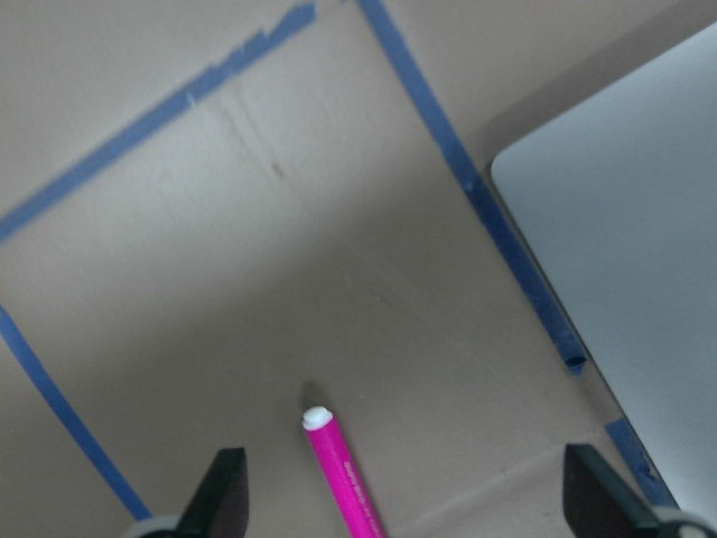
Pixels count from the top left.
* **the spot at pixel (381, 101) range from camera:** 253 millimeters.
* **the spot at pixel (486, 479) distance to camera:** 286 millimeters.
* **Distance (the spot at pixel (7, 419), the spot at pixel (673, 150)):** 388 millimeters.
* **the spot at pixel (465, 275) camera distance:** 265 millimeters.
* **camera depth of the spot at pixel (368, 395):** 283 millimeters.
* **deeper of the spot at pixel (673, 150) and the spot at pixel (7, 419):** The spot at pixel (7, 419).
